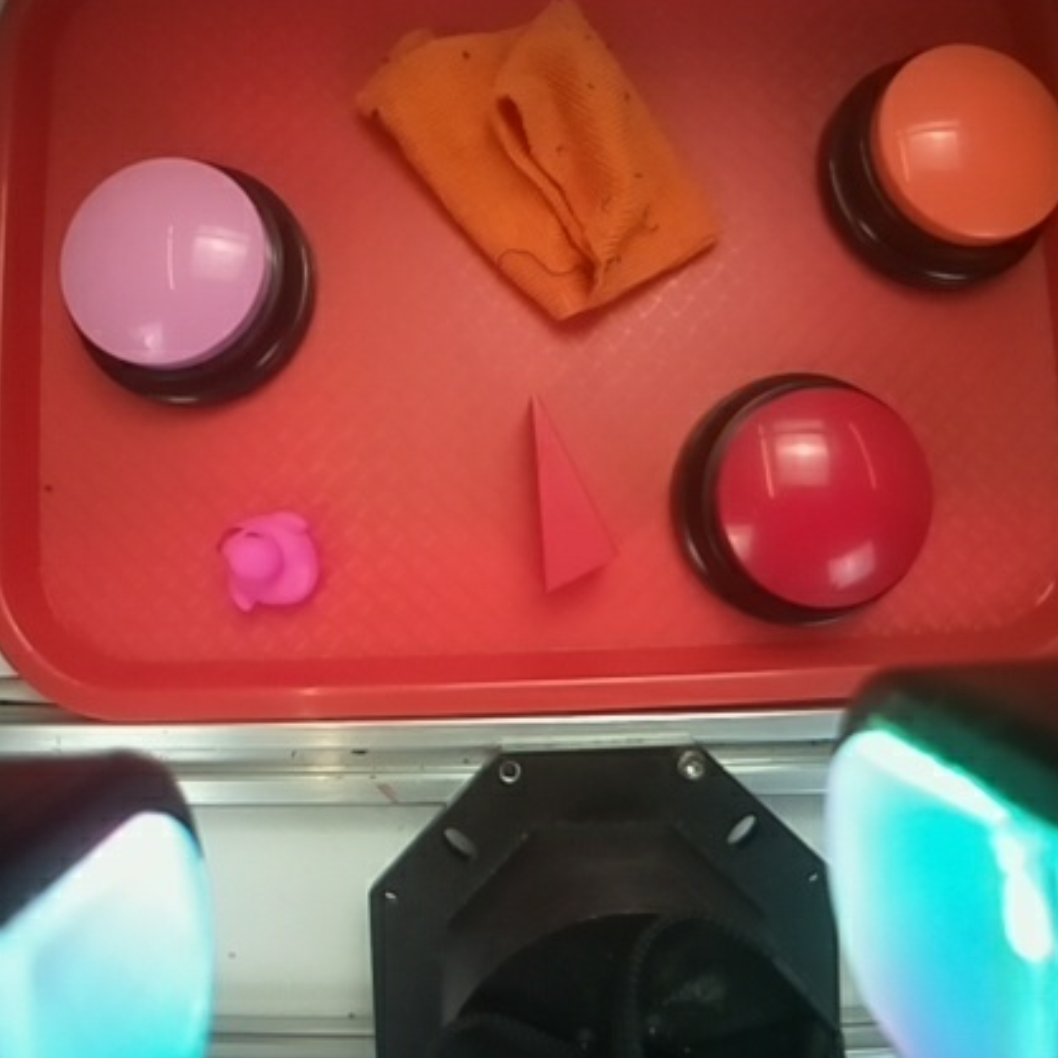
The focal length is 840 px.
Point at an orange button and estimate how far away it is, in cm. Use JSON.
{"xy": [970, 135], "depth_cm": 26.8}
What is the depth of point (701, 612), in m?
0.292
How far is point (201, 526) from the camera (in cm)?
28.9
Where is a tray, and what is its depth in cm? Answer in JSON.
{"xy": [216, 34], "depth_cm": 30.1}
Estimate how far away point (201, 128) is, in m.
0.299
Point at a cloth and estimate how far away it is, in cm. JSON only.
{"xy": [526, 125], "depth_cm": 27.9}
